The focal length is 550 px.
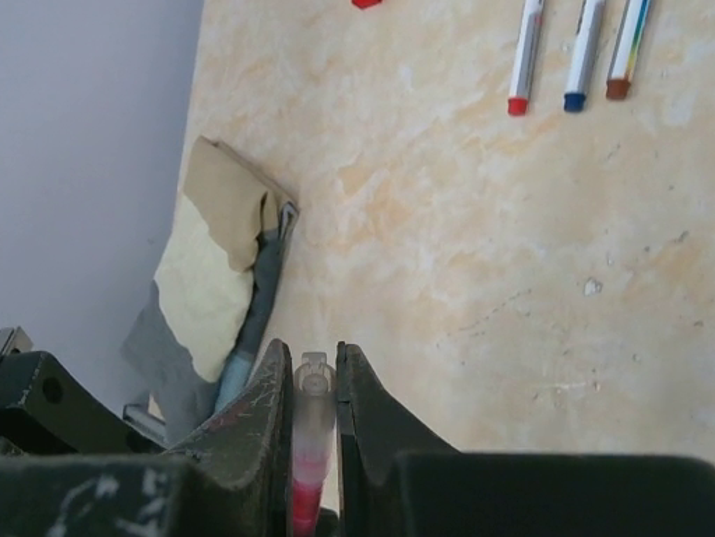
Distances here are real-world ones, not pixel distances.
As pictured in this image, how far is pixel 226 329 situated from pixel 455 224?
0.23 metres

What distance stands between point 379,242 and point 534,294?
122 mm

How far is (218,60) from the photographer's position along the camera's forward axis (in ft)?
2.00

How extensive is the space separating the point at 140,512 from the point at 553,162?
0.29 m

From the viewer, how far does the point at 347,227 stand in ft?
1.32

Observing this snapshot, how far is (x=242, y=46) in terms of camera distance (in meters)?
0.57

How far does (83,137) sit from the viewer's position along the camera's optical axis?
64.8cm

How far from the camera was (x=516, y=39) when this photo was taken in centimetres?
31.6

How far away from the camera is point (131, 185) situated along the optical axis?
68.4 cm

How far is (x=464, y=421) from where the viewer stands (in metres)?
0.30

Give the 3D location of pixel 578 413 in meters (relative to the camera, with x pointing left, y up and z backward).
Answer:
(-0.103, -0.067, -0.255)

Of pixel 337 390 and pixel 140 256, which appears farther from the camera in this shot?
pixel 140 256

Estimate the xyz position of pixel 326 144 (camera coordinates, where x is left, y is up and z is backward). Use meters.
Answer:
(0.025, 0.097, -0.436)

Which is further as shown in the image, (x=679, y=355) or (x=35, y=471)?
(x=679, y=355)

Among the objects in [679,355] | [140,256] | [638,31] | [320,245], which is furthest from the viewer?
[140,256]

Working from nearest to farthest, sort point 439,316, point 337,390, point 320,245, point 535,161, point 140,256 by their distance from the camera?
point 337,390 → point 535,161 → point 439,316 → point 320,245 → point 140,256

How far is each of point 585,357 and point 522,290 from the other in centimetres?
4.8

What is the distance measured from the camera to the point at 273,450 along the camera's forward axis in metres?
0.08

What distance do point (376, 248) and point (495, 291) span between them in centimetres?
10.1

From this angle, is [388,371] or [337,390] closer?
[337,390]

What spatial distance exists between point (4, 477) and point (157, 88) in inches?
29.83

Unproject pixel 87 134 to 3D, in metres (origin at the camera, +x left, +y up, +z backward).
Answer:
(0.325, 0.160, -0.650)

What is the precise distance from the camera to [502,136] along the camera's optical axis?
31.2 cm
